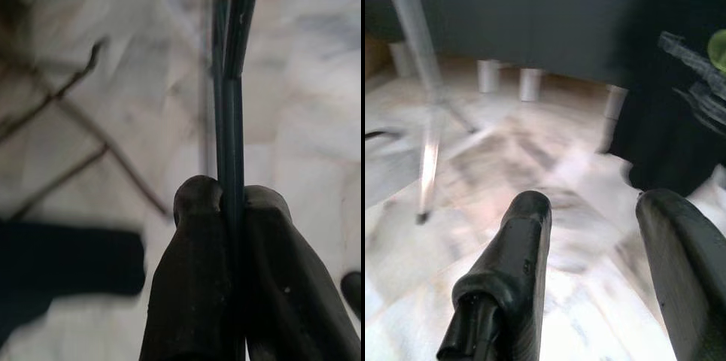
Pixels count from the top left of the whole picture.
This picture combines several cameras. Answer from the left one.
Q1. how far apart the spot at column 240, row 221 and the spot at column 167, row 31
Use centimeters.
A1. 95.5 centimeters.

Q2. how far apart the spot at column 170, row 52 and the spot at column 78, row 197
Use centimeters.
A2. 51.7 centimeters.

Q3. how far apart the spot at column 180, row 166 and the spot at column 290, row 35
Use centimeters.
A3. 44.8 centimeters.

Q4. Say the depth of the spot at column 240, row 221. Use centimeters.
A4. 7.4 centimeters.

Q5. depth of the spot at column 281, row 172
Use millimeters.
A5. 706 millimeters.

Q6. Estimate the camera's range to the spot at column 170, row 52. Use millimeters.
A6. 896 millimeters.

